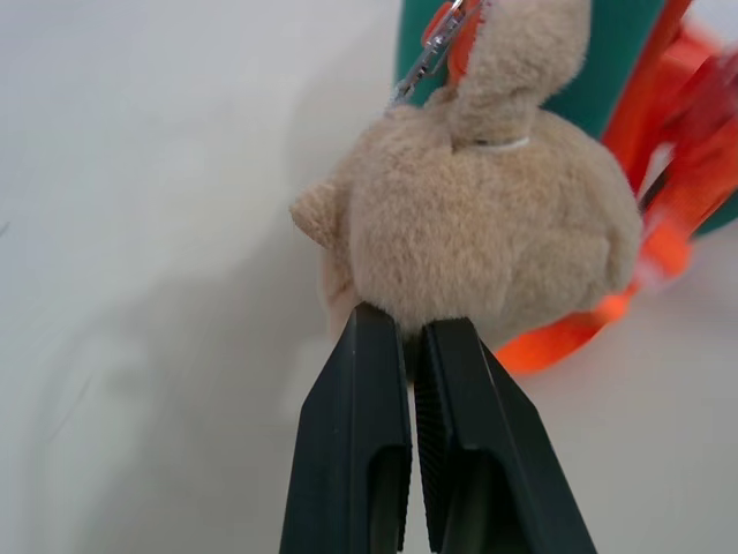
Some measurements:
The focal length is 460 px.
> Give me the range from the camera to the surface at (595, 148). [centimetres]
9.5 centimetres
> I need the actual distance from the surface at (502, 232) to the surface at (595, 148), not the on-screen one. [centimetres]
2.9 centimetres
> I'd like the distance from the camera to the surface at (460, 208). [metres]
0.086 metres
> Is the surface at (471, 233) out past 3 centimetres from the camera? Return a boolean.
true
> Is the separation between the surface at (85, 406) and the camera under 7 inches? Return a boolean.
false
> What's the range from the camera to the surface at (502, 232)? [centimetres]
8.9 centimetres
